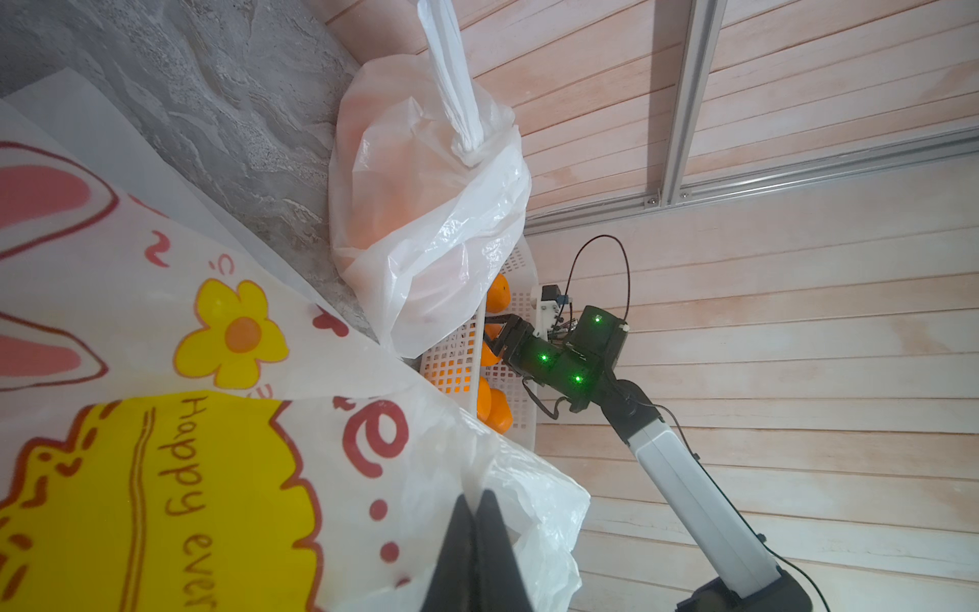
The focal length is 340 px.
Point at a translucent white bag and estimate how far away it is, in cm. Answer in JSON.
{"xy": [430, 175], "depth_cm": 29.3}
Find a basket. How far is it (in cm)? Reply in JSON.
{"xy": [450, 368], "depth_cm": 42.4}
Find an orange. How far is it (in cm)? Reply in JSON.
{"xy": [497, 304], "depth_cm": 59.1}
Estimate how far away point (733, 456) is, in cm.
64.4
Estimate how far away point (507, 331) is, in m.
0.510
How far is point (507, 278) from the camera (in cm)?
66.3
